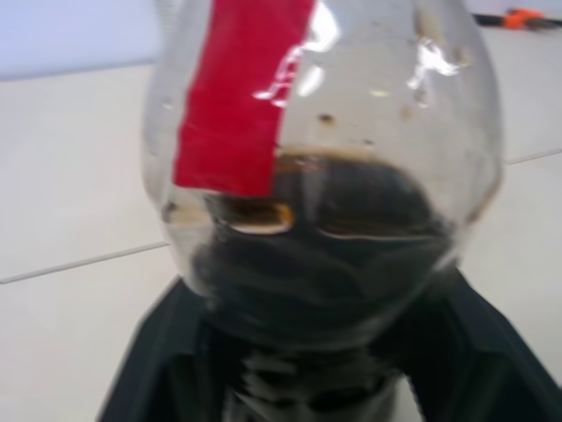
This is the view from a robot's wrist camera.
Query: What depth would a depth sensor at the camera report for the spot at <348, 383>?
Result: The z-distance from the camera to the spot at <348, 383> is 6.5cm.
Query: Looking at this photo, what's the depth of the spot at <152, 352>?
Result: The estimated depth of the spot at <152, 352> from the camera is 6.1cm.
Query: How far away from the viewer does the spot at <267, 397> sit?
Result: The distance between the lens and the spot at <267, 397> is 6.7cm.
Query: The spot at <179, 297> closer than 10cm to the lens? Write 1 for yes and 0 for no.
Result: 1
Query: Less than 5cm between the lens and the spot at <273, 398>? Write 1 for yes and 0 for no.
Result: 0
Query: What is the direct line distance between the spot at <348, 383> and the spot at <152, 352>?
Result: The straight-line distance between the spot at <348, 383> and the spot at <152, 352> is 3.7cm.
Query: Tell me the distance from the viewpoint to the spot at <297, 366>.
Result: From the lens, the spot at <297, 366> is about 6.2cm away.
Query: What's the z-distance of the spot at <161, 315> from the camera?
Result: In camera coordinates, the spot at <161, 315> has a depth of 6.8cm.
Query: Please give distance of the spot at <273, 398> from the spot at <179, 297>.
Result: In the real scene, the spot at <273, 398> and the spot at <179, 297> are separated by 2.7cm, point to point.
